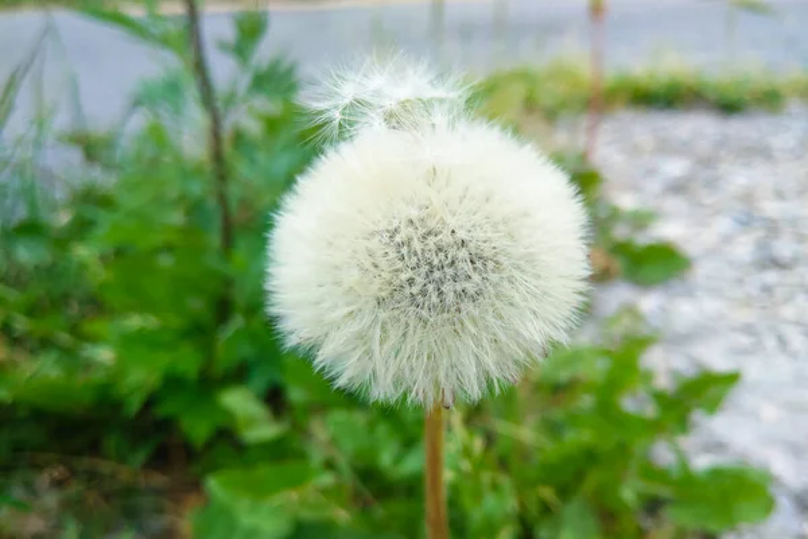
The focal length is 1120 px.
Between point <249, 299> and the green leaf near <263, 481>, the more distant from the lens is point <249, 299>.
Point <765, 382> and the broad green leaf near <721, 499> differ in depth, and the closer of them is the broad green leaf near <721, 499>.
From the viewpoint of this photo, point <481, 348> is 22.7 cm away.
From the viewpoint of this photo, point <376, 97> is 23.8 cm away.
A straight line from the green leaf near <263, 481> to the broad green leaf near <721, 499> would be 13.1 cm long.
